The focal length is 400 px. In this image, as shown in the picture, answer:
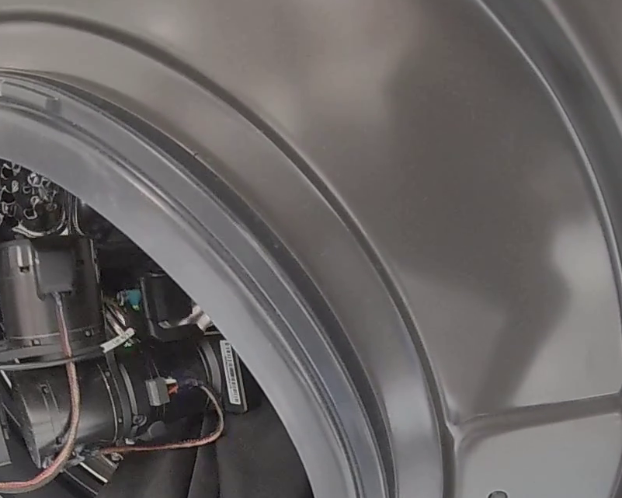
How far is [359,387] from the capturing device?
9.3 cm

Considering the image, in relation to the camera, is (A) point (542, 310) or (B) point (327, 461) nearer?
(A) point (542, 310)

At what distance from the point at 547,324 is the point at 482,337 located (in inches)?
0.51

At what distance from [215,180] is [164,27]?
33 mm

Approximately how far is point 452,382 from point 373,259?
0.109ft

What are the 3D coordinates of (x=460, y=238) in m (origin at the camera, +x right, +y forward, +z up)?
(0.027, 0.074, 0.003)

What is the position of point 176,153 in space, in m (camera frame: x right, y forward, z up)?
(-0.028, 0.085, 0.021)

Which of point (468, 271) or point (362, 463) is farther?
point (362, 463)

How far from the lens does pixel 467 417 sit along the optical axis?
0.087 meters

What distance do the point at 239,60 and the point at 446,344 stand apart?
6.9cm

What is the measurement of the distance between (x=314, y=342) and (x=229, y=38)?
0.212ft

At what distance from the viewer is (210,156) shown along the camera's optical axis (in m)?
0.083

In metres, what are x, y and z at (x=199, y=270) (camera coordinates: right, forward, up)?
(-0.025, 0.091, -0.004)

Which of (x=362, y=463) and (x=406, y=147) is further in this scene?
(x=362, y=463)

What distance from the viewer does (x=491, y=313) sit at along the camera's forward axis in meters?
0.077

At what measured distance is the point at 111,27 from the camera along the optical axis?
77 millimetres

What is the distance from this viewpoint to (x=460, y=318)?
80mm

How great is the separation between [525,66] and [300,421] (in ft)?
0.295

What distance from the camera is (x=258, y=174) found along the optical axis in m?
0.082

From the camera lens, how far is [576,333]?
0.071 m

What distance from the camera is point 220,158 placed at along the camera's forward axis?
83mm
